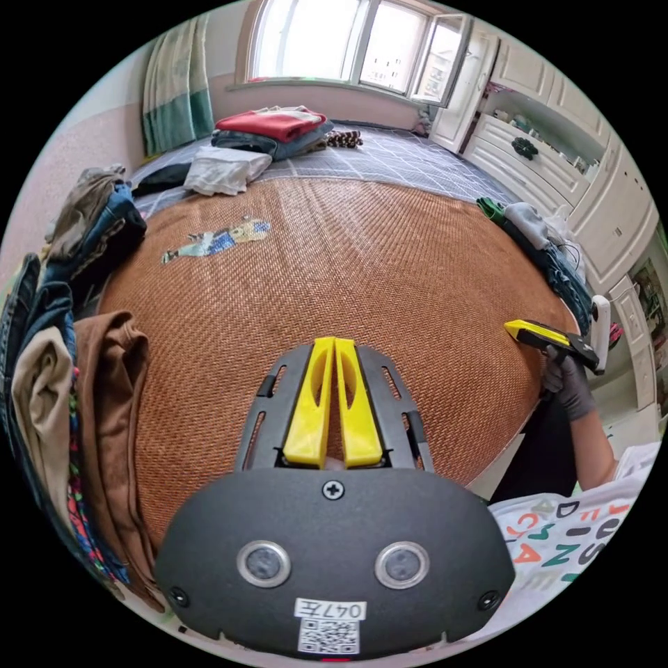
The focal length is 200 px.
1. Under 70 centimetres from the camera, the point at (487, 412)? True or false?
True.
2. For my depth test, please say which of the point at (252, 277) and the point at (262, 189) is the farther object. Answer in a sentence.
Of the two, the point at (252, 277) and the point at (262, 189), the farther is the point at (262, 189).
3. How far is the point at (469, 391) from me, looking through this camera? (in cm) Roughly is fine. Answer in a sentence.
Looking through the camera, the point at (469, 391) is about 29 centimetres away.
